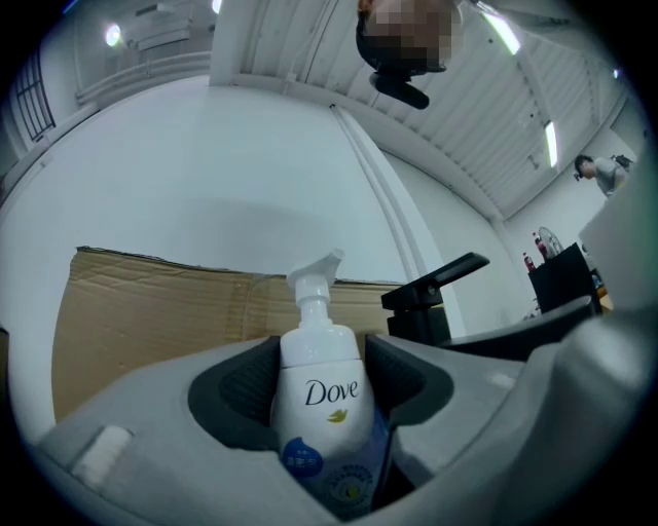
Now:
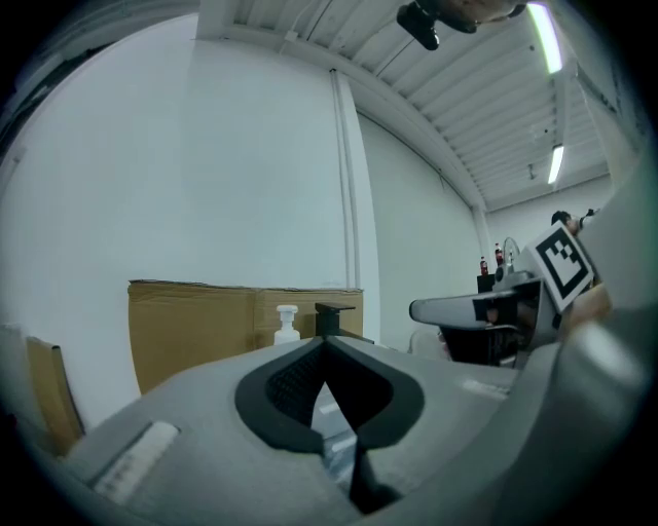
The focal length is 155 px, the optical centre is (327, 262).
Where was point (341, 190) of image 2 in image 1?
[370, 181]
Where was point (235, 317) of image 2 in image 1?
[203, 328]
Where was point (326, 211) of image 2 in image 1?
[358, 195]
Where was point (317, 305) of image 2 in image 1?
[385, 298]
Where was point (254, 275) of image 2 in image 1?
[256, 261]
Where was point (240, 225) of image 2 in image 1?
[244, 197]
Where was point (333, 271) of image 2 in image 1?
[386, 264]
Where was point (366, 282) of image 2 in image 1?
hidden
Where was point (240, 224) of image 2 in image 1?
[244, 196]
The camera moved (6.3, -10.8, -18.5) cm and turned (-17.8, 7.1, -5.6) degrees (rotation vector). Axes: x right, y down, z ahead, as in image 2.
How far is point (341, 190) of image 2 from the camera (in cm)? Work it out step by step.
Match in image 1: (370, 181)
Lens distortion: too large to triangulate
Estimated depth ~ 56.1 cm
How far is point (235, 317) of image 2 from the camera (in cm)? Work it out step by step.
Match in image 1: (203, 328)
Lens distortion: too large to triangulate
Estimated depth ~ 29.9 cm
